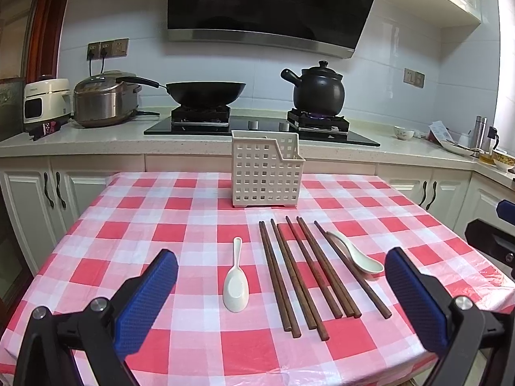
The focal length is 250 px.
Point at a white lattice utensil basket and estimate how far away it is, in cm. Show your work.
Location: (264, 169)
Endpoints: (231, 169), (303, 169)
Size in pixels = 303 - 231 = 72 px
Real size ≈ 14.6 cm
Depth = focal length × real size / size in pixels = 250 × 14.6 / 72 = 50.7 cm
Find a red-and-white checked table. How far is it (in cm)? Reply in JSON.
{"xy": [128, 231], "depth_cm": 37.8}
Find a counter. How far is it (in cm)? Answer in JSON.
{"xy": [92, 139], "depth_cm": 59.0}
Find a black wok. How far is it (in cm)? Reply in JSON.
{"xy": [205, 92], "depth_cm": 79.0}
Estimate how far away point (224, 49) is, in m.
1.08
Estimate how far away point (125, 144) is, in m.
0.60
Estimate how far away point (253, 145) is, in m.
0.47
